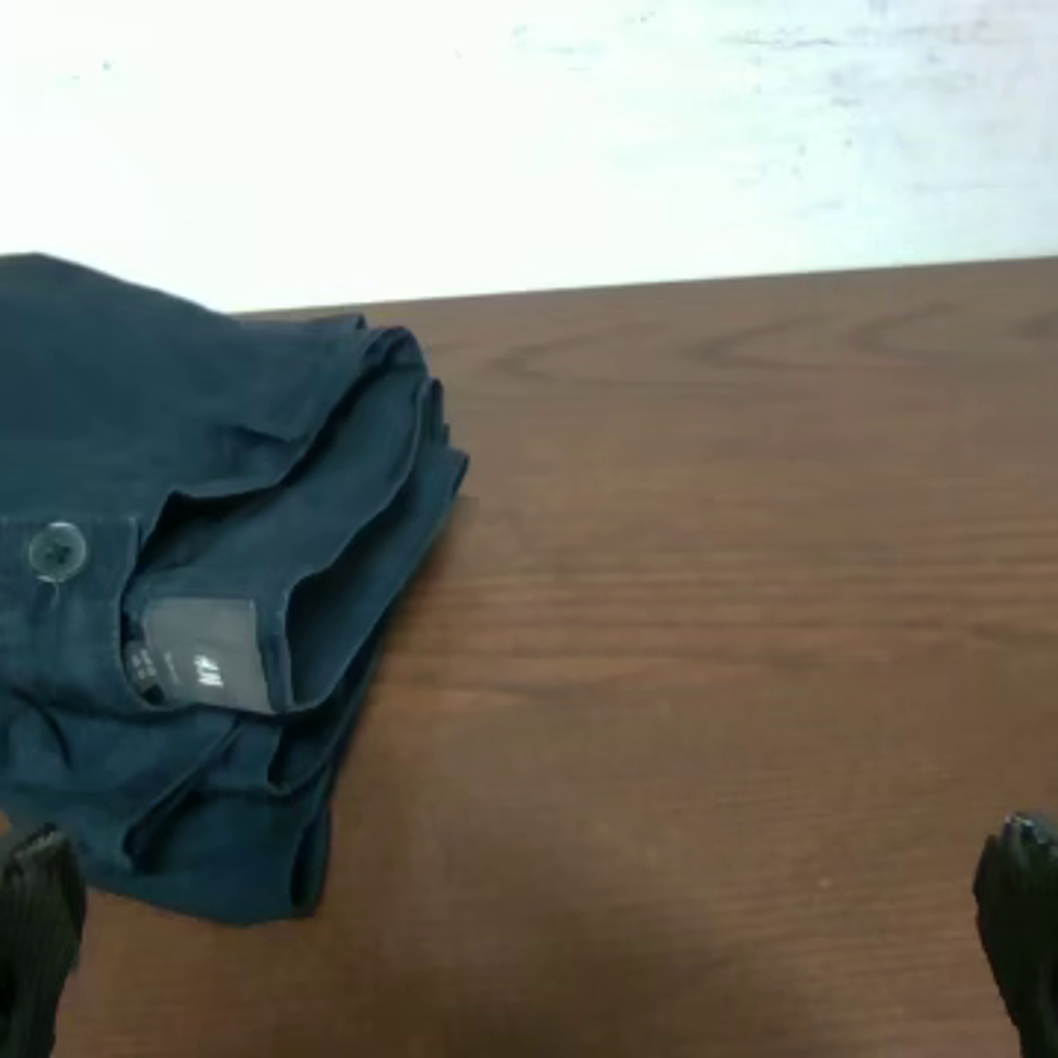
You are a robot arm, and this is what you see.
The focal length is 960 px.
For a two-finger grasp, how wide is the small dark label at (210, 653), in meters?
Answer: 0.033 m
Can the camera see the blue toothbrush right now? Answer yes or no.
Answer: no
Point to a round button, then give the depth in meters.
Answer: (51, 551), 0.248 m
